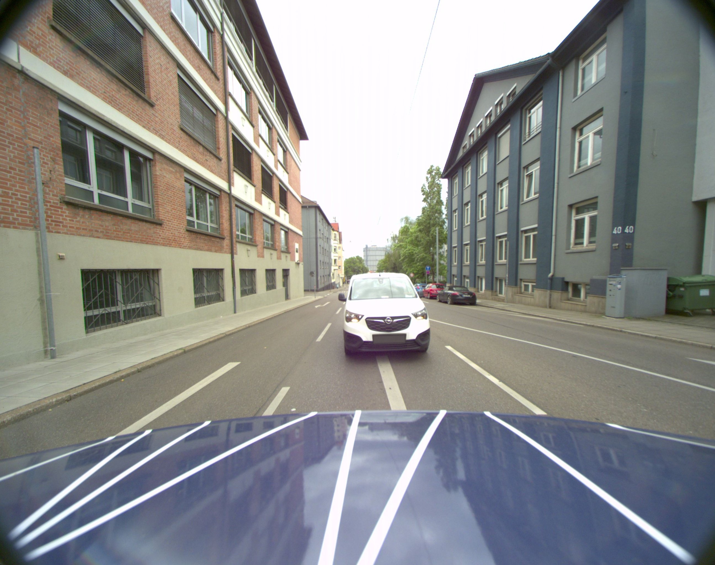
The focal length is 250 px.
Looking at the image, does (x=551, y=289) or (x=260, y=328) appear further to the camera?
(x=551, y=289)

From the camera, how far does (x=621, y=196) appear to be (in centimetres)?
991

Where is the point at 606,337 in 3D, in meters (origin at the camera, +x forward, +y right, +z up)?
(7.79, 7.67, -1.61)

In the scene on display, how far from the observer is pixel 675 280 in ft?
30.5

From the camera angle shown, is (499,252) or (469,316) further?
(499,252)

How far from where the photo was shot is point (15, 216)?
15.6 feet

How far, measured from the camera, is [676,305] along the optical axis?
9.14 metres

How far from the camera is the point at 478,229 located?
2211cm

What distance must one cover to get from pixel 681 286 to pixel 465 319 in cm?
723

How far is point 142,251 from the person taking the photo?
751cm

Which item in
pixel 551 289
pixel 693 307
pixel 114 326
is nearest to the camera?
pixel 114 326

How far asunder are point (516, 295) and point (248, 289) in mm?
17076

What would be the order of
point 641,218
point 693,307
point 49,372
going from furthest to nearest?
point 641,218
point 693,307
point 49,372

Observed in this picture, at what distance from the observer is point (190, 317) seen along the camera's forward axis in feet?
31.3

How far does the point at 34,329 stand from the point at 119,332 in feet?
6.31

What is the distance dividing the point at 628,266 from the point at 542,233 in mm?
4856

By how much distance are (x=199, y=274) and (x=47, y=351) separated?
5551mm

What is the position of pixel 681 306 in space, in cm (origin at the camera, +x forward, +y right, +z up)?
(903, 1159, -77)

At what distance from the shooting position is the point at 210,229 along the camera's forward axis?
1130 centimetres

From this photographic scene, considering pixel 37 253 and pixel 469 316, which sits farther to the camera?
pixel 469 316

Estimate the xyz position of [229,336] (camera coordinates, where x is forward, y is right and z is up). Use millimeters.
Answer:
(8245, -4253, -1679)

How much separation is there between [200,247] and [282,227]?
11777 millimetres

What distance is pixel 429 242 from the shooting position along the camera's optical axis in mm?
39329
